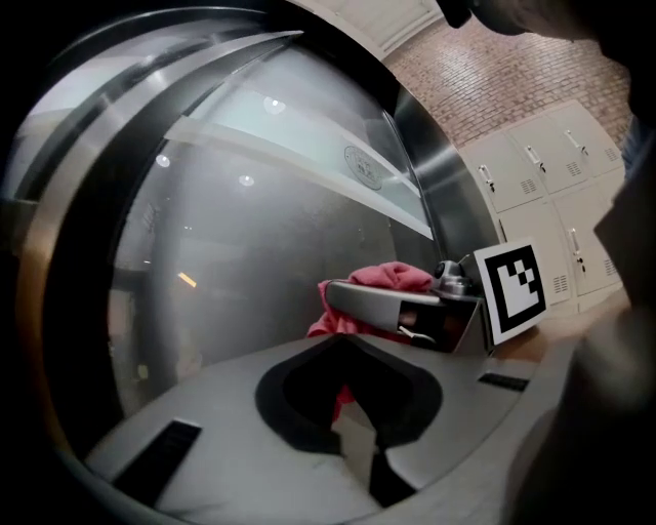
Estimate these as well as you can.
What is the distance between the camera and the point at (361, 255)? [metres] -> Around 0.240 m
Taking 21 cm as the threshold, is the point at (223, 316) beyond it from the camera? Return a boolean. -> False
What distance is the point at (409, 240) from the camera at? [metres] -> Around 0.370 m
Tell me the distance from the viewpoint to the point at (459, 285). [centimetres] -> Around 8.7 cm
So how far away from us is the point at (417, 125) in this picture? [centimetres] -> Around 62.1 cm
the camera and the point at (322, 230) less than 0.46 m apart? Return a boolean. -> True
